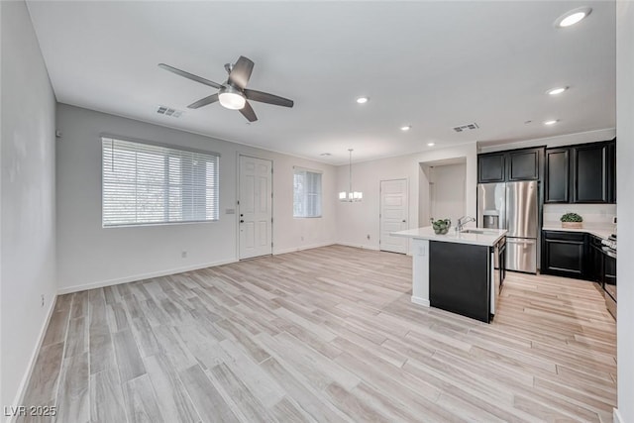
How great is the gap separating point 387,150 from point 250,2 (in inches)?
194

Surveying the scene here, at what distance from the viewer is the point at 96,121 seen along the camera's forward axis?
3676 mm

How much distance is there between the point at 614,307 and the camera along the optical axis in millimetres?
2750

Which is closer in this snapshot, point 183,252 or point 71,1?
point 71,1

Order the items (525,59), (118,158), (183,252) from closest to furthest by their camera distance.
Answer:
1. (525,59)
2. (118,158)
3. (183,252)

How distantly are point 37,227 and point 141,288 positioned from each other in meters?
1.77

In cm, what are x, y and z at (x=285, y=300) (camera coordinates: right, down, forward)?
(-43, 122, 329)

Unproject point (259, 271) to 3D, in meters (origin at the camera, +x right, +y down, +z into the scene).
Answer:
(-1.12, 1.17, 4.64)

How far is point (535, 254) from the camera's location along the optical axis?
14.8ft

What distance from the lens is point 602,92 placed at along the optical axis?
9.66ft

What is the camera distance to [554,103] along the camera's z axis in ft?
10.7

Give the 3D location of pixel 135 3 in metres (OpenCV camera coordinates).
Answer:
(-1.31, -1.50, 1.73)

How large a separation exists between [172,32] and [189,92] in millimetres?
1148

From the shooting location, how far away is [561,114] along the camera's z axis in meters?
3.66

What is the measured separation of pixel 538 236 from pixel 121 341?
6.50m

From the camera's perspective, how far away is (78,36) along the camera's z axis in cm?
208

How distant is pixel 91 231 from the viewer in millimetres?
3621

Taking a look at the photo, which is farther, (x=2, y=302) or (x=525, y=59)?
(x=525, y=59)

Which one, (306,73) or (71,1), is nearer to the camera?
(71,1)

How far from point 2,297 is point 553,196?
7.08m

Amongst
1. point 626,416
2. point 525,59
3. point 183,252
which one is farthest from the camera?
point 183,252

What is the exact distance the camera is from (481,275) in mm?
2693

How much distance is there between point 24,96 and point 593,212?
7978mm
